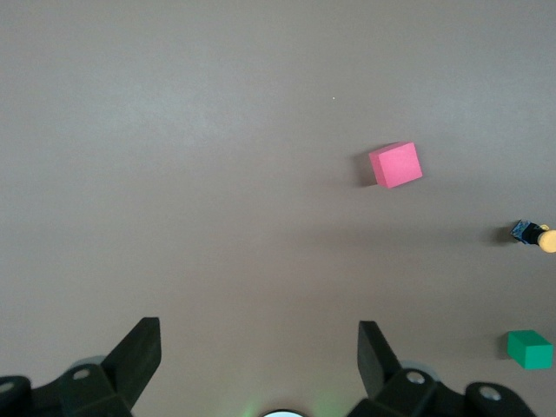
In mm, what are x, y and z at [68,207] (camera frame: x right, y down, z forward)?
(-395, -9, 621)

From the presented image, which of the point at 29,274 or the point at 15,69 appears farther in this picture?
the point at 29,274

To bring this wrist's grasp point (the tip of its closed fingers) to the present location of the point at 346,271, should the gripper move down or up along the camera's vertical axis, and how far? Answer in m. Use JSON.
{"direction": "down", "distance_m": 0.051}

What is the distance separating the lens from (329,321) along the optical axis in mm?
665

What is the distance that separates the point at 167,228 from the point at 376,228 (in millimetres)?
390

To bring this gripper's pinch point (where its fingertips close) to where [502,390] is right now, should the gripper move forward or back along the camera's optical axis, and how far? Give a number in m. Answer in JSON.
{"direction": "back", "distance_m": 0.070}

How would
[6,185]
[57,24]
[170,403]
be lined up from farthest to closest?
[170,403] > [6,185] > [57,24]

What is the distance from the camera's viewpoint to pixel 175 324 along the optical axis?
66.8cm

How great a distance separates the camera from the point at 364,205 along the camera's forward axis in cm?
61.8

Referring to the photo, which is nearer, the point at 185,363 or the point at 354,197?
the point at 354,197

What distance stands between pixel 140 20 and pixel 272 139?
294 millimetres

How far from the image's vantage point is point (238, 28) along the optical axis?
559 millimetres

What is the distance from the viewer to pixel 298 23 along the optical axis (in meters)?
0.557

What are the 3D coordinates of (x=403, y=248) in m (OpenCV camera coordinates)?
(0.232, 0.068, 0.634)

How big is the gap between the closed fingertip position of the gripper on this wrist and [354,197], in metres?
0.482

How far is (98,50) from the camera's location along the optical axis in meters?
0.567

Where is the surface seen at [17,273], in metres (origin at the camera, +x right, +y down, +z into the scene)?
(-0.511, 0.119, 0.648)

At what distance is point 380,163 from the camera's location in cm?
54.4

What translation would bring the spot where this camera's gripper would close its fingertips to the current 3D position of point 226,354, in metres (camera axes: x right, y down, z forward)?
(-0.100, 0.228, 0.517)

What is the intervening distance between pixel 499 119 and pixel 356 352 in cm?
51.1

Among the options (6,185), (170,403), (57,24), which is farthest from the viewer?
(170,403)

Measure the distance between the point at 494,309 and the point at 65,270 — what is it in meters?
0.842

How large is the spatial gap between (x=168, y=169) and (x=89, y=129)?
15.5cm

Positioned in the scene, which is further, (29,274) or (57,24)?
(29,274)

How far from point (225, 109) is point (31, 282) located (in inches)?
19.95

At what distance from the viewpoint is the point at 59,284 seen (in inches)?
25.69

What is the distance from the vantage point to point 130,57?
569mm
